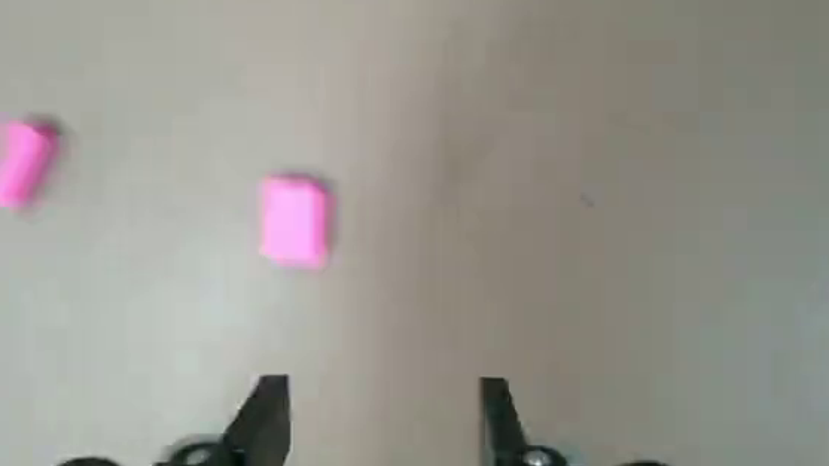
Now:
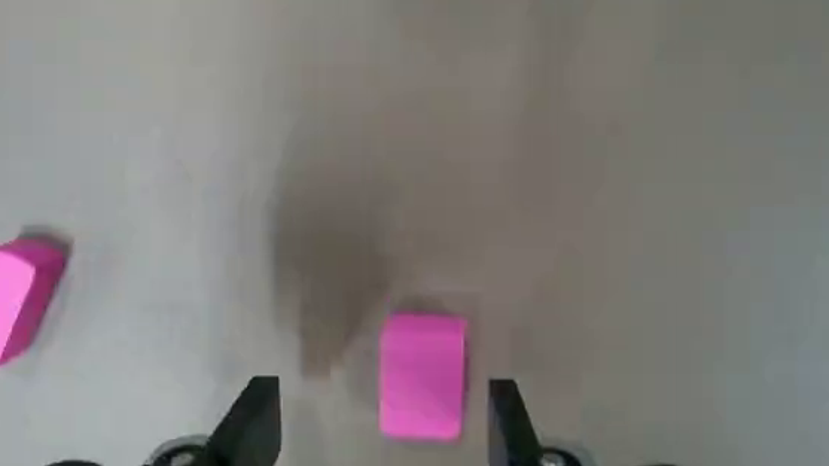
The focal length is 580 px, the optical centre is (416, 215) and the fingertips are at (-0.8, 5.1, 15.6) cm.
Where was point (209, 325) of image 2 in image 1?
[160, 190]
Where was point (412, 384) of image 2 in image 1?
[287, 227]
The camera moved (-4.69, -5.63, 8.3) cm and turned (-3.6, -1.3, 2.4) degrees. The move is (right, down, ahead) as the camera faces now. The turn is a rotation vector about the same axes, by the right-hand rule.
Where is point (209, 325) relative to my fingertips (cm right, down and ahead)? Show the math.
Same point in image 1: (160, 190)
Lens distortion: small
With the camera's turn undone = (160, 190) rotated by (3.6, 1.3, -2.4) degrees = (173, 164)
Parallax in y = 164 - 325 = -161 px
Pixels from centre = 164 - 215 = -51 px
Depth = (focal length * move down - pixels from centre * move ahead) / parallax = (580 * (-5.63) - (-51) * 8.3) / (-161) = (-3265.4 - (-423.3)) / (-161) = -2842.1 / (-161) = 17.7 cm
Right of the camera = (x - centre x) * depth / focal length = (209 - 416) * 17.7 / 580 = -6.3 cm
Down from the camera = (y - centre y) * depth / focal length = (325 - 215) * 17.7 / 580 = 3.4 cm
Offset = (right, down, depth) - fingertips = (-6.3, 3.4, 17.7) - (-0.8, 5.1, 15.6) = (-5.5, -1.7, 2.1) cm
Between the fingers? no
